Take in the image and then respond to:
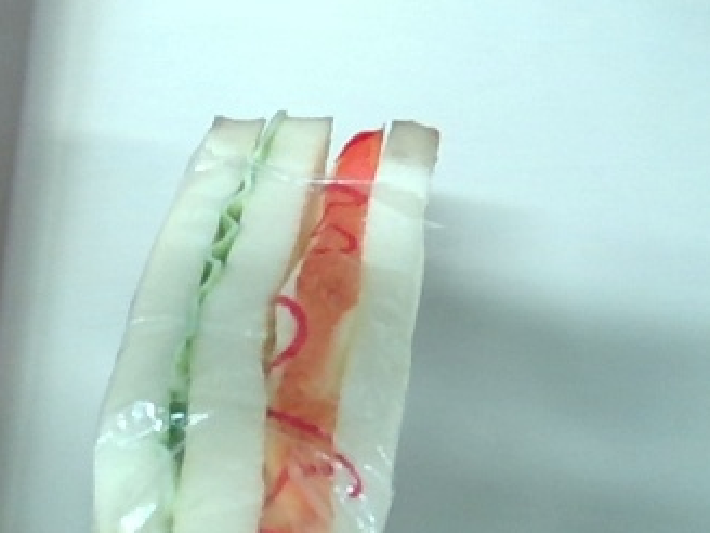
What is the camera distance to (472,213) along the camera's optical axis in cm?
27.3

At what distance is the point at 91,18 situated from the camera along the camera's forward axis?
0.267 meters

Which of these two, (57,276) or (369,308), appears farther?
(57,276)

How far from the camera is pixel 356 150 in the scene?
0.151 meters

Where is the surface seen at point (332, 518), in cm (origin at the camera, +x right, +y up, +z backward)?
(-0.3, -3.5, -11.3)

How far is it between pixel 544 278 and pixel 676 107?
0.064 metres

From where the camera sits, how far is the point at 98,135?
272mm

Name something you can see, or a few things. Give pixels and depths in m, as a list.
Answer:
- tray (680, 354): 0.278 m
- sandwich (258, 482): 0.113 m

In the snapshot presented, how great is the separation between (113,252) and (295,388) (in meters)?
0.172

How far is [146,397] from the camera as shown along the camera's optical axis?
0.120 m

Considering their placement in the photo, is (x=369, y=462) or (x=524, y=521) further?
(x=524, y=521)

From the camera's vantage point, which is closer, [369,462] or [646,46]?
[369,462]

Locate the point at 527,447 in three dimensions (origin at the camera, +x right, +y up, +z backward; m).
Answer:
(0.058, -0.061, -0.283)

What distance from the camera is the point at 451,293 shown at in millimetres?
277

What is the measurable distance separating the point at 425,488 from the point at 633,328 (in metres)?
0.087

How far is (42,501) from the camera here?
290 millimetres

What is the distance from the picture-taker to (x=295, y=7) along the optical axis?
26.5 centimetres

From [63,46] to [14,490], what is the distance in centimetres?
15.6
